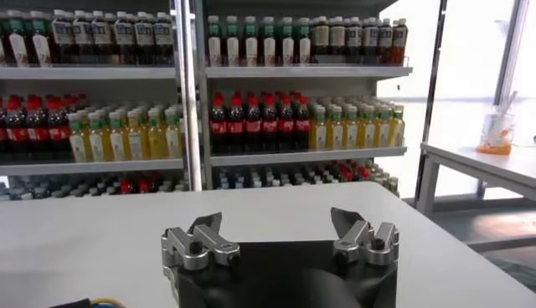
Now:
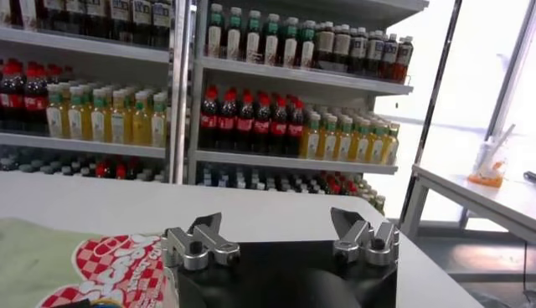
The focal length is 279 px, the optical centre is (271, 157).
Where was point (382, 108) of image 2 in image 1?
[384, 91]
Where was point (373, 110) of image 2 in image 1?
[375, 94]
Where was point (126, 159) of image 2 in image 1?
[147, 174]
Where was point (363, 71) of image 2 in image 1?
[361, 59]
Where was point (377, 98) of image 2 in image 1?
[378, 82]
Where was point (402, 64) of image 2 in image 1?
[399, 47]
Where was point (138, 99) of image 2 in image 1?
[151, 116]
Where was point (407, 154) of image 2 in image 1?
[414, 133]
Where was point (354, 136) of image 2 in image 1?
[360, 123]
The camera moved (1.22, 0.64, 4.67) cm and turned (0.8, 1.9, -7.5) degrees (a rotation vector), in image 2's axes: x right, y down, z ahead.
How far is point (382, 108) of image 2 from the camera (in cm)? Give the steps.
Match in image 1: (384, 91)
Lens distortion: small
With the camera's turn undone = (384, 91) rotated by (-0.8, -1.9, 7.5) degrees = (380, 110)
Parallax in x = 380 - 382 = -2 px, too small to triangulate
Depth: about 158.1 cm
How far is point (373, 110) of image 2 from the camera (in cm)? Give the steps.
Match in image 1: (375, 94)
Lens distortion: small
With the camera's turn undone = (375, 94) rotated by (-0.8, -1.9, 7.5) degrees = (371, 112)
Parallax in x = 371 - 373 = -2 px, too small to triangulate
Depth: about 150.9 cm
